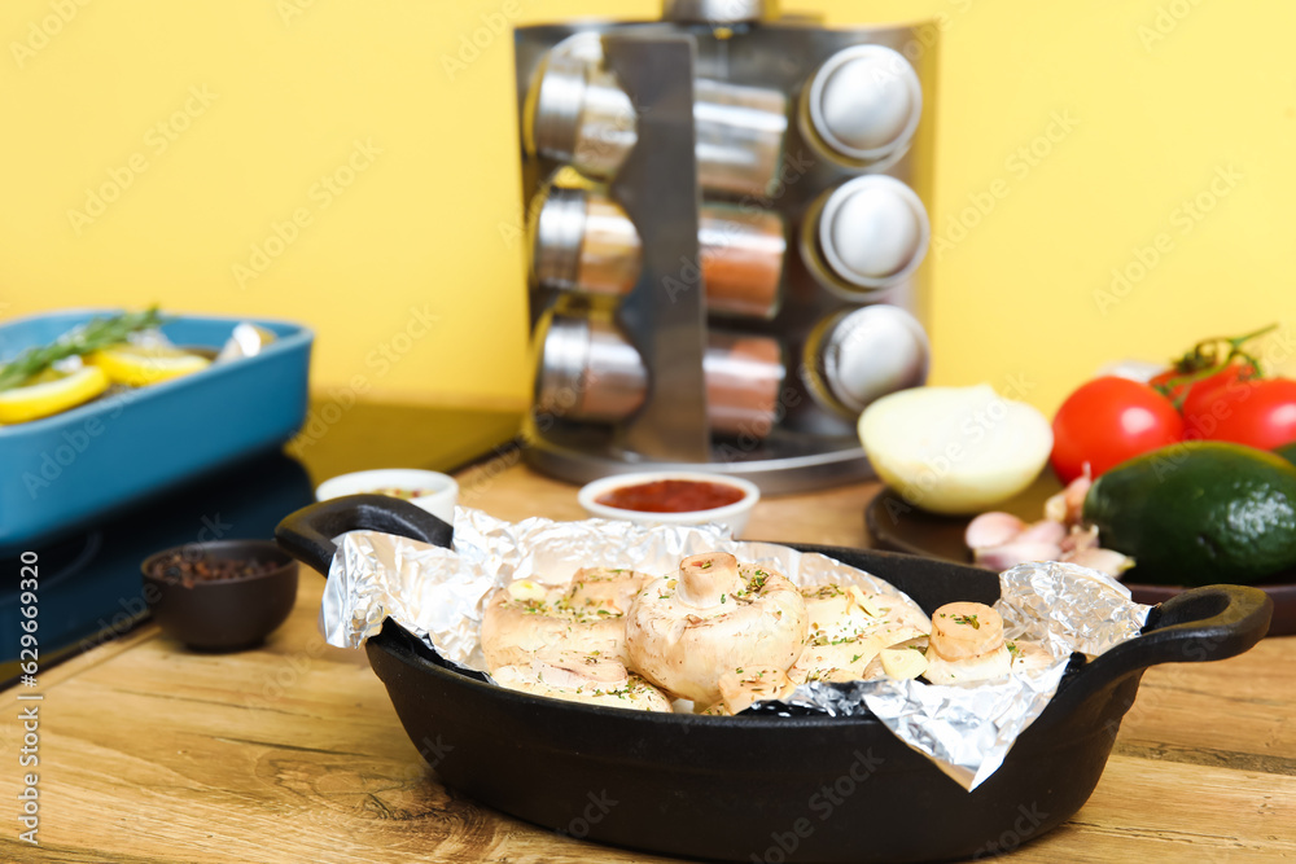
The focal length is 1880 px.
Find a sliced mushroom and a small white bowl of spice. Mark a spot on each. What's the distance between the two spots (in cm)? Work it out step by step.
Sliced mushroom: at (583, 682), depth ≈ 48.5 cm
Small white bowl of spice: at (673, 499), depth ≈ 68.1 cm
Gap in the image plane ≈ 4.8 cm
Depth gap = 68.1 - 48.5 = 19.6 cm
Straight-line distance = √(gap in the image plane² + depth gap²) = √(4.8² + 19.6²) = 20.2 cm
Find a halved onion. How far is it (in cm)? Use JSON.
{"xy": [955, 446], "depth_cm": 68.1}
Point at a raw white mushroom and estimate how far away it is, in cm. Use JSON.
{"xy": [713, 625], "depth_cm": 47.5}
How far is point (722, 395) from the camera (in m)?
0.738
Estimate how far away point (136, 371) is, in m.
0.759
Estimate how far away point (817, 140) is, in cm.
71.1
